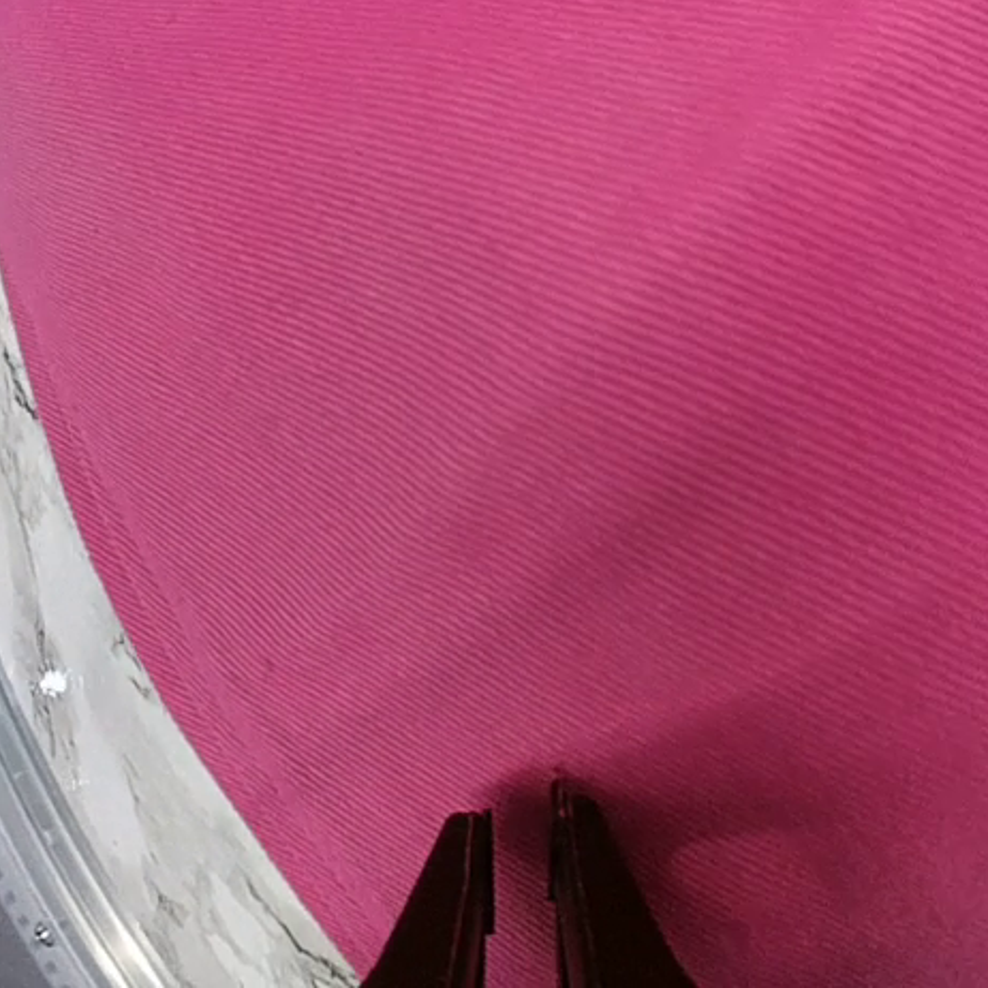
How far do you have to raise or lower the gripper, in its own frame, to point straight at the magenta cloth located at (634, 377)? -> 5.7 centimeters up.
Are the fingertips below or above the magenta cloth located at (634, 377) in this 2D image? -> Below.
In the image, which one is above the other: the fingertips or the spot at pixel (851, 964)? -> The fingertips.
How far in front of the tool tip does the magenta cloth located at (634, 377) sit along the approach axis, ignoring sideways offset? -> 3.0 centimeters forward.
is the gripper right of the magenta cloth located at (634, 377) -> no
